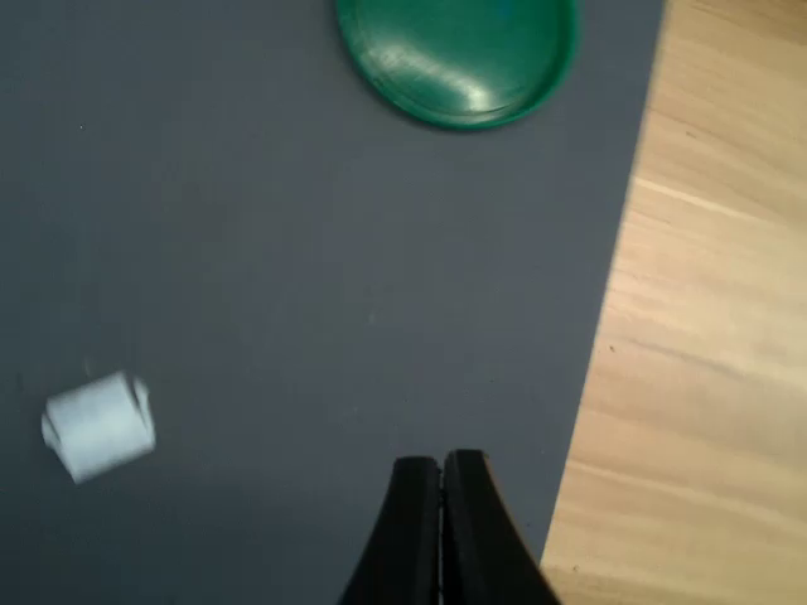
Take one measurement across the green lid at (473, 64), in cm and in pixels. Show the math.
Actual size ≈ 7.9 cm
Edge pixels: (357, 64), (569, 64)
Size in the image = 569 − 357 = 212 px
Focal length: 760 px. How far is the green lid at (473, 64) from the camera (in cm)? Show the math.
Depth = focal length × actual size ÷ size in the image = 760 × 7.9 ÷ 212 = 28.3 cm
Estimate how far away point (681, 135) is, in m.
0.30
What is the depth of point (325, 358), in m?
0.26
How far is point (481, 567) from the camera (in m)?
0.13
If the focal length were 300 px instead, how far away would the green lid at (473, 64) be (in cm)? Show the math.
Depth = focal length × actual size ÷ size in the image = 300 × 7.9 ÷ 212 = 11.2 cm
